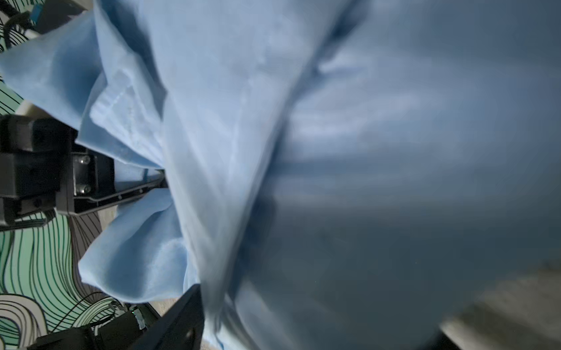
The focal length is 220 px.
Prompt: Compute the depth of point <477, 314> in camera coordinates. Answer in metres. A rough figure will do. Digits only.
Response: 0.08

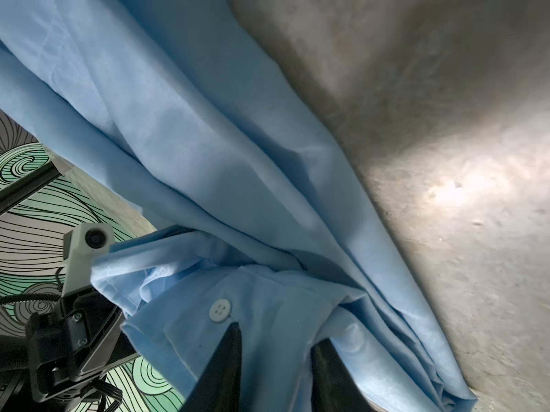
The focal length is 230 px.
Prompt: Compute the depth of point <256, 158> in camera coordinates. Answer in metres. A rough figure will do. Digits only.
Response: 0.08

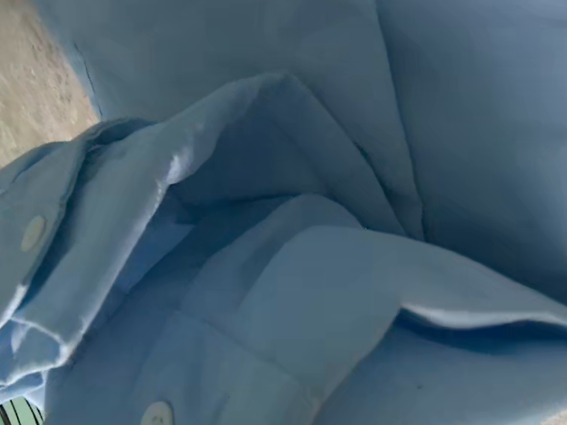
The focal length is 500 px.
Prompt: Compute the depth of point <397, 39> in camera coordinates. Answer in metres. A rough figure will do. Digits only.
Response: 0.14

